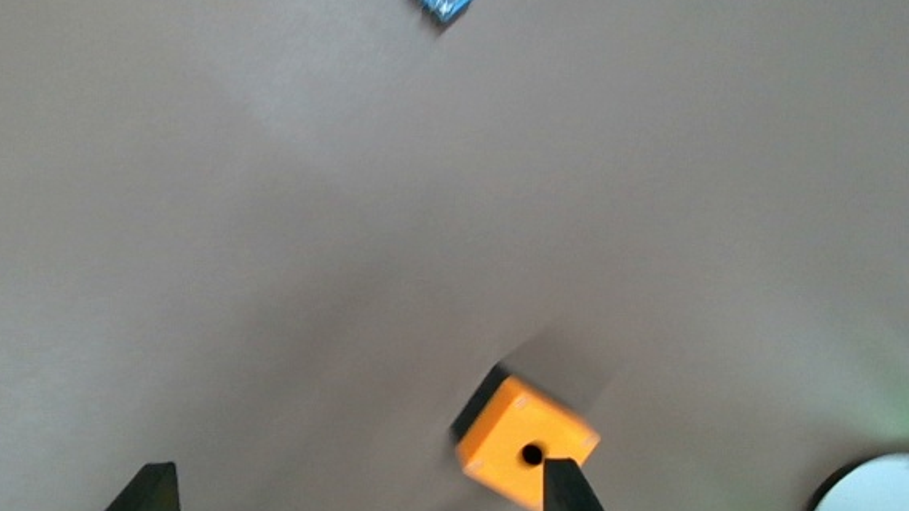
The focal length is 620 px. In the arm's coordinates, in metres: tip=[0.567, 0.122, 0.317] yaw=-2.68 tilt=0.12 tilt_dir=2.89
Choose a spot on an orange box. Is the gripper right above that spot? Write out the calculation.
Orange box: pixel (510, 427)
Where the gripper would land: (346, 245)
Gap right in the picture ≈ 0.116 m
Gap up in the picture ≈ -0.130 m
Picture right, in the arm's axes = (cos(yaw), sin(yaw)) = (cos(-2.68), sin(-2.68)) = (-0.895, -0.445)
Picture up, in the arm's axes = (-sin(yaw), cos(yaw)) = (0.445, -0.895)
Move = gap right × picture right + gap up × picture up = 0.116 × (-0.895, -0.445) + (-0.130) × (0.445, -0.895) = (-0.162, 0.065) m
New position = tip + move = (0.567, 0.122) + (-0.162, 0.065) = (0.405, 0.187) m
Length of the move = √((-0.162)² + 0.065²) = 0.175 m
Lined up (within 0.02 m)? 0.175 ≥ 0.02, so no
